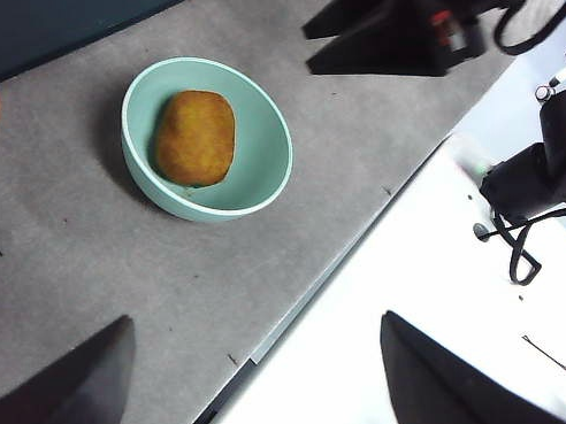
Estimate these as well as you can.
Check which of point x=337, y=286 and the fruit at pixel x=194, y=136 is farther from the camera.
point x=337, y=286
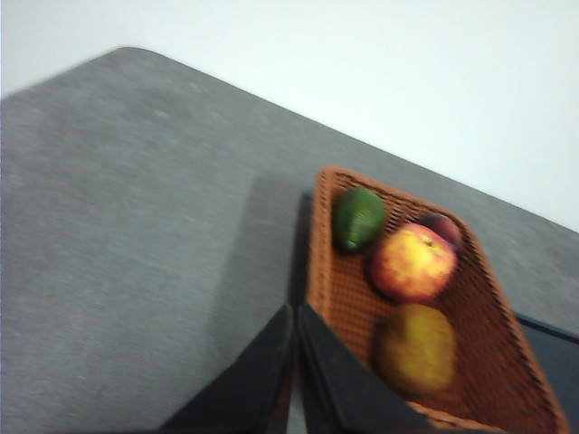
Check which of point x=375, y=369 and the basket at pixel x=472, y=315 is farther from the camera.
the basket at pixel x=472, y=315
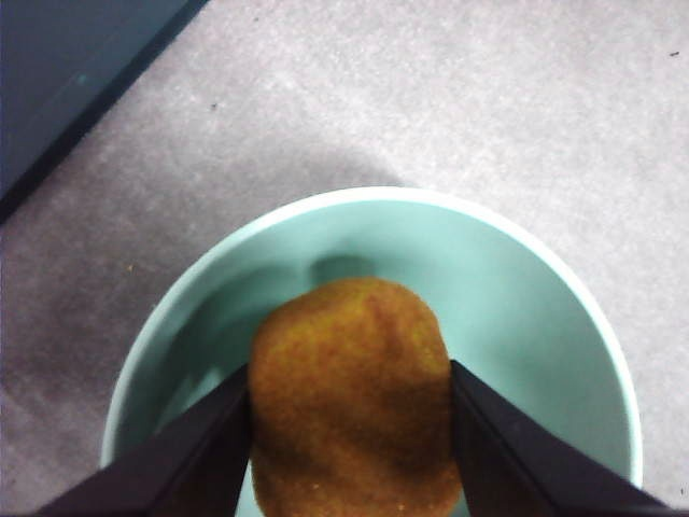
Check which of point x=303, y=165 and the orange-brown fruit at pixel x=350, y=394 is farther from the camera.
point x=303, y=165
